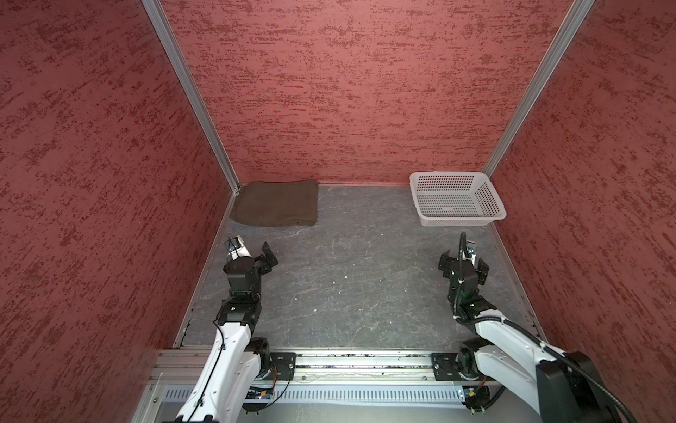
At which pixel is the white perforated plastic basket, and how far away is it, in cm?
(469, 198), 118.1 cm
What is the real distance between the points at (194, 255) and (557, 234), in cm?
125.3
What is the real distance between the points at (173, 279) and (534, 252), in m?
1.246
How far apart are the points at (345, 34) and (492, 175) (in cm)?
87.3
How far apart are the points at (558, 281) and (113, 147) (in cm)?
130.6
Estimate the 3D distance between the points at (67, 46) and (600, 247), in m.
1.319
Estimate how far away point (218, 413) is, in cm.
43.0
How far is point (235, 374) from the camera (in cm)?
57.3
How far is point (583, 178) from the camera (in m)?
0.729
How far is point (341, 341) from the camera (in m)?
0.804
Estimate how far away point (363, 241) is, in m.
1.040
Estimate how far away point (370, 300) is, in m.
0.886
